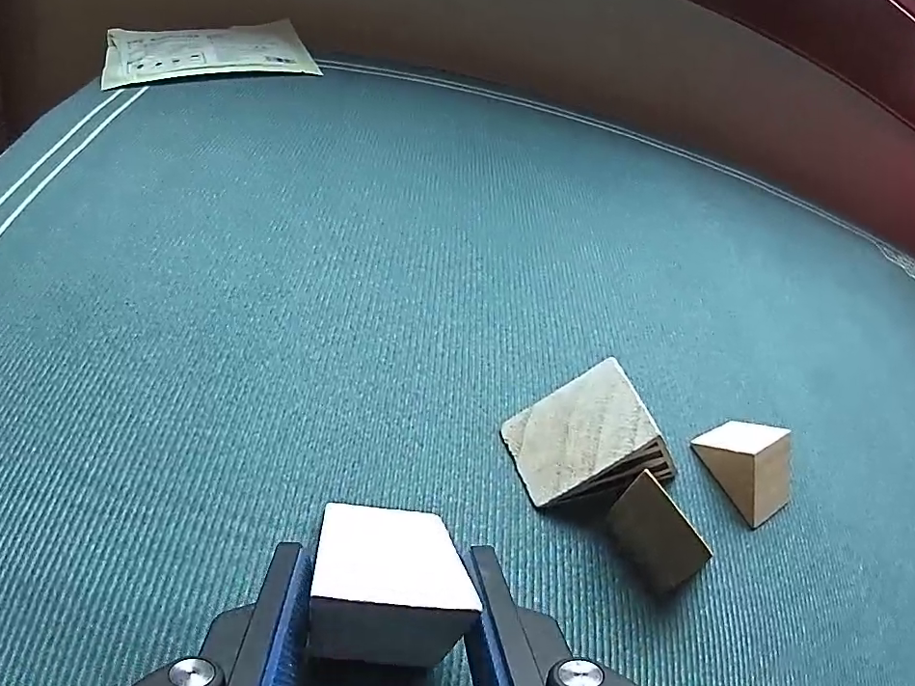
Would you mind estimating how wide the pale block seen at (390, 602) is? In metres, please. Round it. Reply in plain English.
=> To grasp the pale block seen at (390, 602), the gripper must open about 0.03 m.
camera to the pale block seen at (390, 602) distance pls
In metres, please. Round it. Reply in plain English.
=> The pale block seen at (390, 602) has a depth from the camera of 0.10 m.
